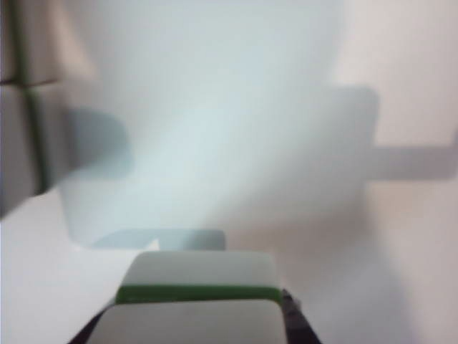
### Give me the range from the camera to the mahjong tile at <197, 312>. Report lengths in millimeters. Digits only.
76

